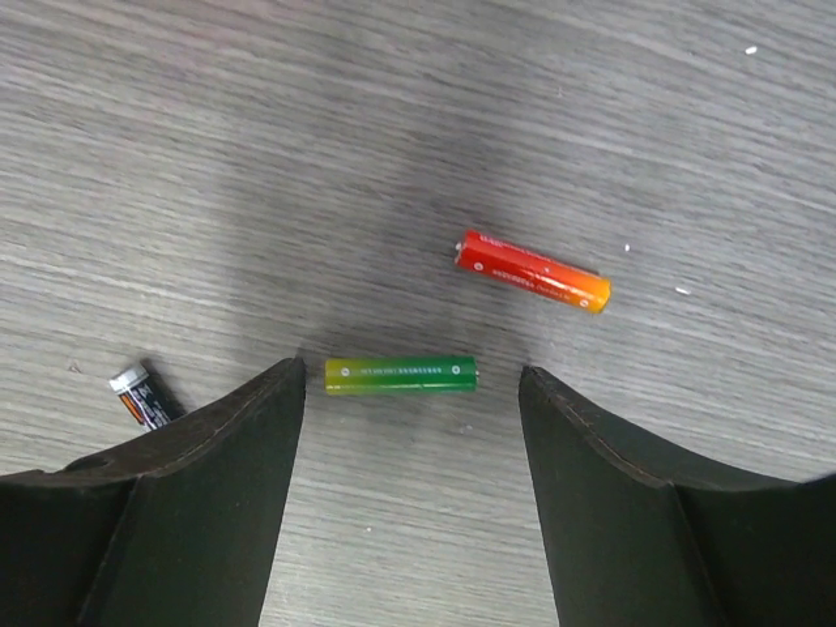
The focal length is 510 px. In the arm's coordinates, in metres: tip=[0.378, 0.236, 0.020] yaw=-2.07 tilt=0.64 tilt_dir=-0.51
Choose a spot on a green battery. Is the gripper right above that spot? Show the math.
Green battery: at (400, 375)
Going straight down, the gripper lands at: (410, 374)
Offset right in the image ~ -0.003 m
Offset up in the image ~ 0.002 m
Image right, in the arm's axes = (cos(yaw), sin(yaw)) = (cos(-2.07), sin(-2.07)) = (-0.479, -0.878)
Image up, in the arm's axes = (-sin(yaw), cos(yaw)) = (0.878, -0.479)
Move = offset right * image right + offset up * image up = -0.003 * (-0.479, -0.878) + 0.002 * (0.878, -0.479) = (0.003, 0.002) m
Goal = tip + move = (0.378, 0.236) + (0.003, 0.002) = (0.381, 0.238) m
Distance to move = sqrt(0.003**2 + 0.002**2) = 0.004 m
Lined up (within 0.02 m)? 0.004 < 0.02, so yes
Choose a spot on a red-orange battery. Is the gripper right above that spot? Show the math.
Red-orange battery: at (530, 272)
Going straight down, the gripper lands at: (410, 374)
Offset right in the image ~ 0.032 m
Offset up in the image ~ 0.031 m
Image right, in the arm's axes = (cos(yaw), sin(yaw)) = (cos(-2.07), sin(-2.07)) = (-0.479, -0.878)
Image up, in the arm's axes = (-sin(yaw), cos(yaw)) = (0.878, -0.479)
Move = offset right * image right + offset up * image up = 0.032 * (-0.479, -0.878) + 0.031 * (0.878, -0.479) = (0.012, -0.043) m
Goal = tip + move = (0.378, 0.236) + (0.012, -0.043) = (0.390, 0.193) m
Distance to move = sqrt(0.012**2 + (-0.043)**2) = 0.045 m
Lined up (within 0.02 m)? 0.045 >= 0.02, so no
